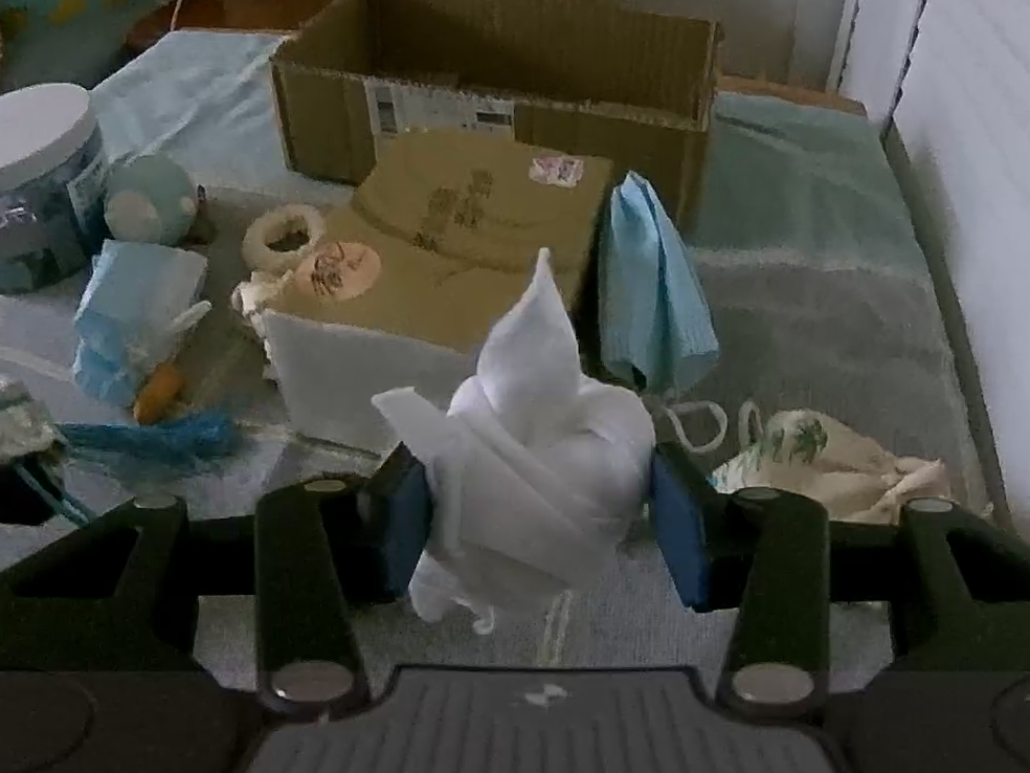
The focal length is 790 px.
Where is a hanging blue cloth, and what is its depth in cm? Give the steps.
Position in the image: (656, 279)
Endpoints: (598, 299), (694, 272)
Apparent span = sqrt((694 - 598)^2 + (299 - 272)^2) = 100 px
True span ≈ 3.7 cm
Depth = focal length * true span / apparent span = 790 * 3.7 / 100 = 29.2 cm
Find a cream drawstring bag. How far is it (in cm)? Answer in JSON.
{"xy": [824, 459], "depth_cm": 23.5}
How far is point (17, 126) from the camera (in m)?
0.323
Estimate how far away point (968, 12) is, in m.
0.406
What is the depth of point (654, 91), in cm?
47.5
